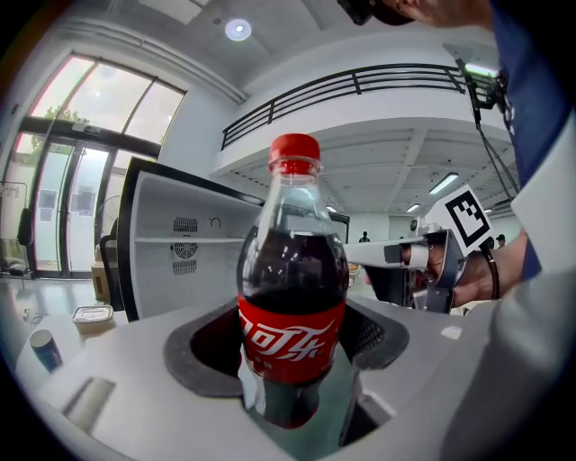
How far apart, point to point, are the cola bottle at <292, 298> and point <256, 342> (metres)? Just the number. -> 0.038
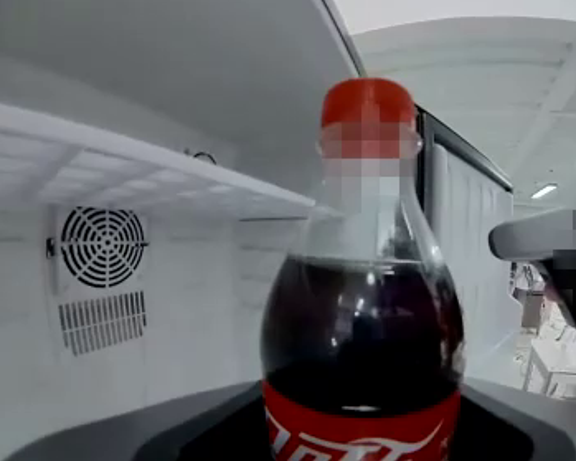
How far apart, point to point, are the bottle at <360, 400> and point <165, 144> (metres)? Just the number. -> 0.306
